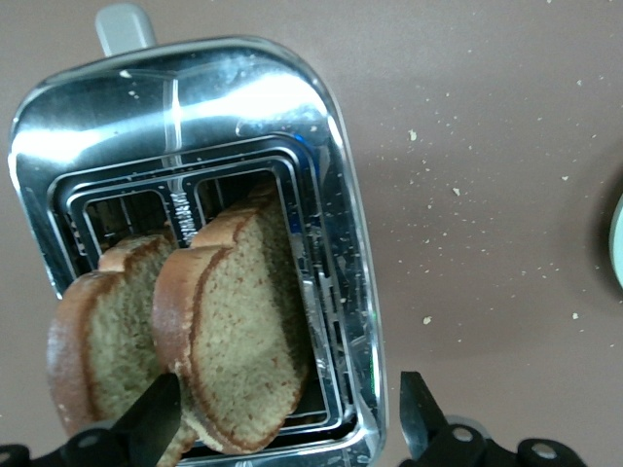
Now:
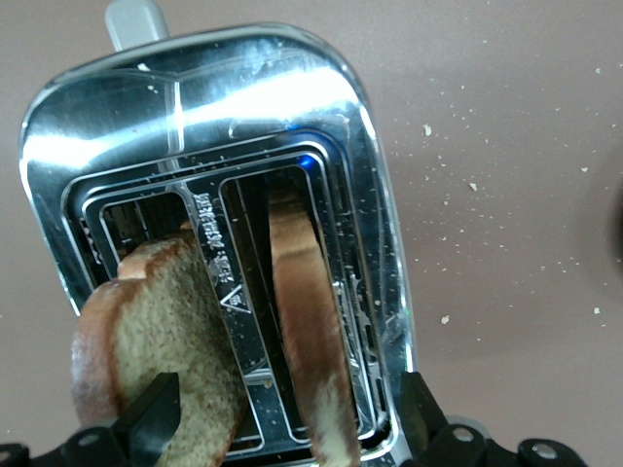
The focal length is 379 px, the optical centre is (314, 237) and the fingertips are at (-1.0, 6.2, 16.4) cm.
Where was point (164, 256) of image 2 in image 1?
[143, 251]
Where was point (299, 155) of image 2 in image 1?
[270, 159]
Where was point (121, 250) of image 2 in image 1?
[104, 244]
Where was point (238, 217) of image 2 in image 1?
[214, 215]
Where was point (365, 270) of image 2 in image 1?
[332, 270]
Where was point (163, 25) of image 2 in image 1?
[150, 32]
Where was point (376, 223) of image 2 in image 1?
[341, 225]
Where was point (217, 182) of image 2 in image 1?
[194, 182]
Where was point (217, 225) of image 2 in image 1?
[193, 222]
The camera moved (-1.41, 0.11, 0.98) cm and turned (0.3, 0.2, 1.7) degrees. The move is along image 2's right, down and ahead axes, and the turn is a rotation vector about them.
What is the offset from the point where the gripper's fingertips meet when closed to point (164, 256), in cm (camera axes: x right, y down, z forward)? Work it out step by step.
In image 1: (143, 251)
Lens distortion: small
With the camera's turn undone = (143, 251) rotated by (-0.3, -0.2, -1.7) degrees = (142, 258)
Disparity in x = 142 - 164 = -22 px
Pixels from centre = 142 - 314 = -172 px
Depth = (focal length · move right - pixels from centre · move ahead) / disparity = (379 · (-1.41) - (-172) · 0.98) / (-22) = (-534.39 - (-168.56)) / (-22) = -365.83 / (-22) = 16.6 cm
Right of the camera = (x - centre x) · depth / focal length = (164 - 314) · 16.6 / 379 = -6.6 cm
Down from the camera = (y - centre y) · depth / focal length = (256 - 237) · 16.6 / 379 = 0.8 cm
From the fingertips = (right, down, depth) - fingertips = (-6.6, 0.8, 16.6) - (-1.0, 6.2, 16.4) = (-5.6, -5.4, 0.2) cm
Is that point where the fingertips would close? no
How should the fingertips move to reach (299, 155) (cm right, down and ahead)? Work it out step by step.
In image 1: (270, 159)
Lens distortion: small
With the camera's turn undone = (270, 159) rotated by (-0.3, -0.2, -1.7) degrees = (266, 162)
Disparity in x = 266 - 299 = -33 px
Pixels from centre = 266 - 314 = -48 px
Depth = (focal length · move right - pixels from centre · move ahead) / disparity = (379 · (-1.41) - (-48) · 0.98) / (-33) = (-534.39 - (-47.04)) / (-33) = -487.35 / (-33) = 14.8 cm
Right of the camera = (x - centre x) · depth / focal length = (299 - 314) · 14.8 / 379 = -0.6 cm
Down from the camera = (y - centre y) · depth / focal length = (155 - 237) · 14.8 / 379 = -3.2 cm
From the fingertips = (right, down, depth) - fingertips = (-0.6, -3.2, 14.8) - (-1.0, 6.2, 16.4) = (0.4, -9.4, -1.6) cm
Is that point where the fingertips would close? no
